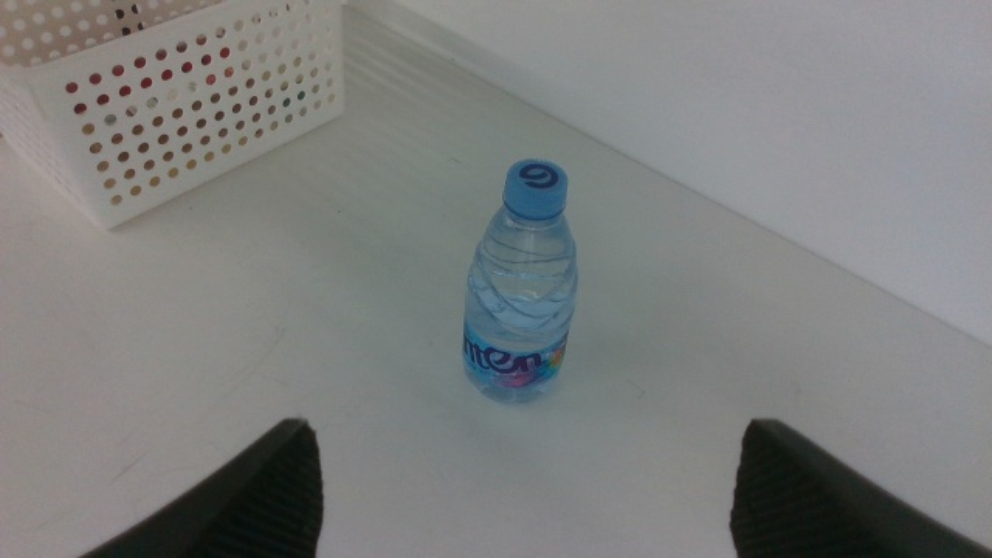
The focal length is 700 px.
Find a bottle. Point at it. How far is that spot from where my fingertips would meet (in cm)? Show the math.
Where the fingertips would meet: at (535, 464), depth ≈ 11.9 cm
Bottle: at (524, 279), depth ≈ 36.1 cm
Ahead = object depth - fingertip depth = 36.1 - 11.9 = 24.2 cm
Right of the fingertips ≈ 0.8 cm
Down from the fingertips ≈ -3.0 cm
Straight-line distance = √(ahead² + right² + down²) = √(24.2² + 0.8² + (-3.0)²) = 24.4 cm
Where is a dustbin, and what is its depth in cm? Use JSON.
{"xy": [171, 93], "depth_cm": 49.0}
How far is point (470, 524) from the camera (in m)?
0.395
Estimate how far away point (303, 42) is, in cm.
56.2
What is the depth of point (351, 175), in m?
0.597
